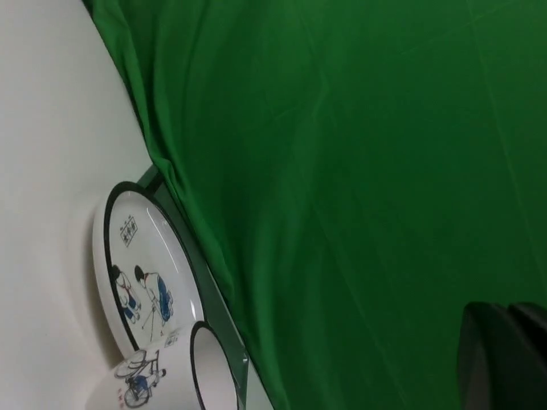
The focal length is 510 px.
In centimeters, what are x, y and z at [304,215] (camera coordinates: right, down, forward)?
(4.0, 1.4, 66.1)

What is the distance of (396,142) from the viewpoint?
58.4 cm

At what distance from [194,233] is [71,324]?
0.305 m

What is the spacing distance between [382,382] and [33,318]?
539mm

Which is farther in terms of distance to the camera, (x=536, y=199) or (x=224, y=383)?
(x=536, y=199)

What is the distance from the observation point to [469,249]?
0.590 metres

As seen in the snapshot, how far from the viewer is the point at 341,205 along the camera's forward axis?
637mm

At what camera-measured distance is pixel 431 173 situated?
0.581 m

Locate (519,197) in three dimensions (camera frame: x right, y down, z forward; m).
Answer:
(0.271, -0.008, 0.552)

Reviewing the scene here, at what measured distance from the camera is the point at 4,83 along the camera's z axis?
1.227 feet

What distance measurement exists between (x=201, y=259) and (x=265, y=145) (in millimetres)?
165

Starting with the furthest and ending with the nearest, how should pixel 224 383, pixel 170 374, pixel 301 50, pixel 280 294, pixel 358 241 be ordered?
pixel 280 294 > pixel 358 241 > pixel 301 50 > pixel 224 383 > pixel 170 374

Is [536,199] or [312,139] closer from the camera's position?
[536,199]

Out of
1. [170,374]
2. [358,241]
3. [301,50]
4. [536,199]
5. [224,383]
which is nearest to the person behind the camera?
[170,374]

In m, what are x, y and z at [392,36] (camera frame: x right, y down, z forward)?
(0.128, -0.182, 0.551)

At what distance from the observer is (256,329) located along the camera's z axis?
70.7 centimetres

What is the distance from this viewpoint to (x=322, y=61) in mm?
587

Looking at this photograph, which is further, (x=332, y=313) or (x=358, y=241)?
(x=332, y=313)

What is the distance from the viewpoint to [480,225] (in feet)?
1.895

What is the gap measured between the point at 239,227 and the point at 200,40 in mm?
230

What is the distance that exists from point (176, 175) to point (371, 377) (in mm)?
396

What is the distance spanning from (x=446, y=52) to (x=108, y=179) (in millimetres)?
365

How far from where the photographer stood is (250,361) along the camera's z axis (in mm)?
731
